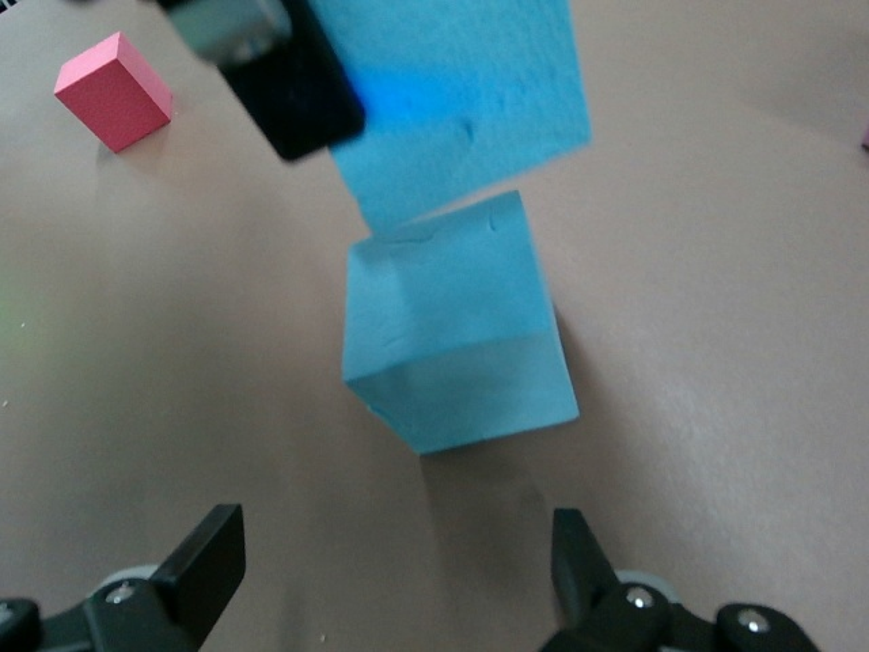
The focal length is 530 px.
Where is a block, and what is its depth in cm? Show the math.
Location: (454, 356)
Edge pixels: (343, 355), (550, 304)
Size in the image = √((550 − 343)² + (355 − 304)²) = 213 px
Physical size ≈ 6.1 cm
Distance = focal length × physical size / size in the image = 530 × 6.1 / 213 = 15.2 cm
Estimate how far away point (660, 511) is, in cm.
16.0
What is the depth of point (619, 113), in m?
0.26
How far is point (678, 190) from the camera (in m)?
0.22
